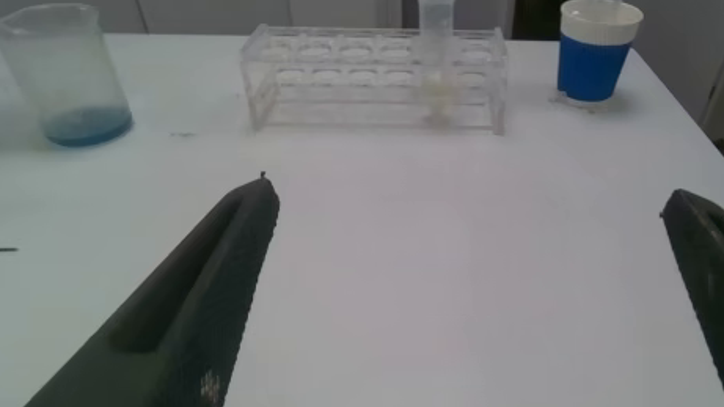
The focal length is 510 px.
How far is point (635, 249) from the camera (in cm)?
36.2
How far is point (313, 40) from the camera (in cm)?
49.3
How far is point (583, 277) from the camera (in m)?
0.340
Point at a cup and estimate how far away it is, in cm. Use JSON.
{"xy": [600, 21], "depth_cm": 48.7}
